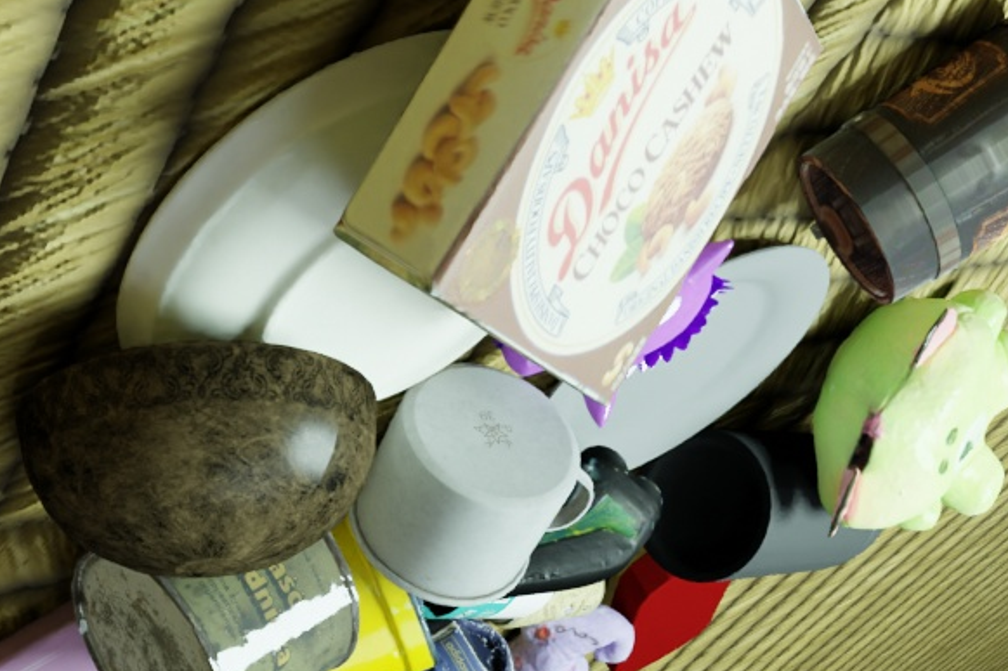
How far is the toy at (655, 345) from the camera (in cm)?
65.5
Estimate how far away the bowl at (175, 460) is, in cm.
53.8
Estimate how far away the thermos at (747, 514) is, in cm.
95.5
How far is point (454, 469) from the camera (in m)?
0.65
